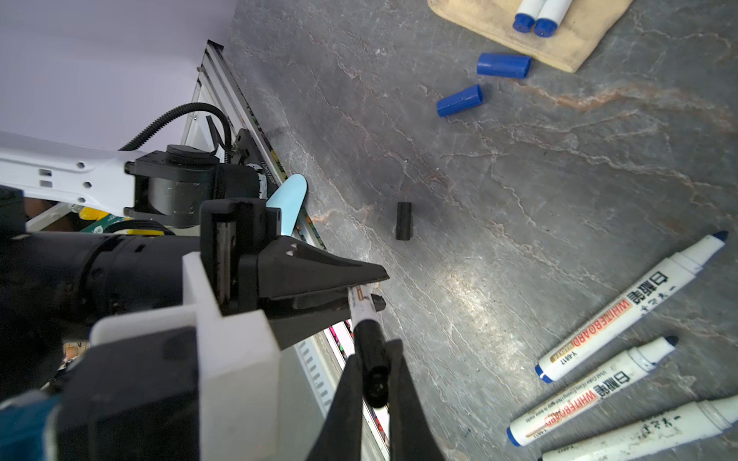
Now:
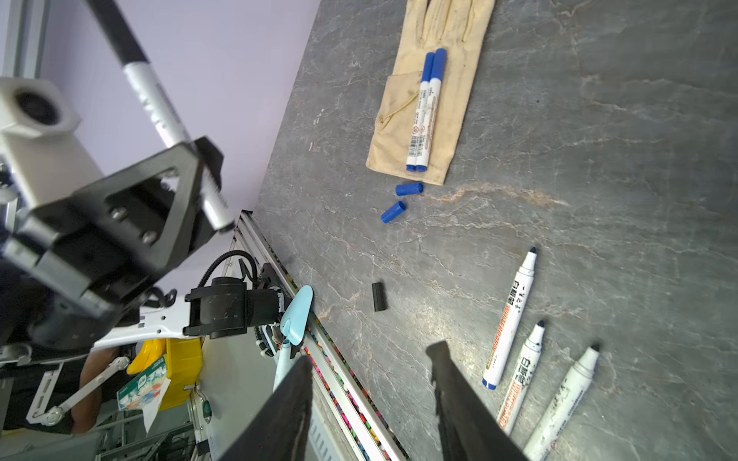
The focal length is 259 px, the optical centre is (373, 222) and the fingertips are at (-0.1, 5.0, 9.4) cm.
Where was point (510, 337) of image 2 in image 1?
[608, 339]
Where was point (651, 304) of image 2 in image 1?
out of view
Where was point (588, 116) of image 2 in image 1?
out of view
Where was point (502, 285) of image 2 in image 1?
[620, 265]
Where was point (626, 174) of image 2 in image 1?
out of view
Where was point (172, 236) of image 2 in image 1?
out of view
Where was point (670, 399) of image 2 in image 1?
out of view
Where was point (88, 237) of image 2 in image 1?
out of view
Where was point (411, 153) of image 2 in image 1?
out of view
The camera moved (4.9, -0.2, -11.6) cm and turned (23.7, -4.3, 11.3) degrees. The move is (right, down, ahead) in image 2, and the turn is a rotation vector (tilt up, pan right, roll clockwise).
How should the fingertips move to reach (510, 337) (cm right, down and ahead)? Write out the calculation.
Same point in image 1: (608, 339)
Lens distortion: small
Without the rotation = (608, 339) rotated by (-23.7, 4.3, -11.3) degrees = (772, 448)
Disparity in x = 772 - 510 = 262 px
Pixels from centre = 772 - 373 = 399 px
Depth = (focal length · move right - pixels from centre · move ahead) / disparity = (259 · 4.9 - 399 · (-11.6)) / 262 = (1269.1 - (-4628.4)) / 262 = 5897.5 / 262 = 22.5 cm
Right of the camera ≈ 11.9 cm
Down from the camera ≈ 9.4 cm
From the fingertips = (right, down, depth) - fingertips = (11.9, 9.4, 22.5) - (-0.1, 5.0, 9.4) = (12.0, 4.4, 13.1) cm
Between the fingers? no
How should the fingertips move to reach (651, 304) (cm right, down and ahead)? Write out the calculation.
Same point in image 1: out of view, so can't triangulate
Estimated depth ≈ 18.1 cm
Right of the camera ≈ 19.5 cm
Down from the camera ≈ 5.4 cm
From the fingertips = (right, down, depth) - fingertips = (19.5, 5.4, 18.1) - (-0.1, 5.0, 9.4) = (19.6, 0.4, 8.7) cm
Between the fingers? no
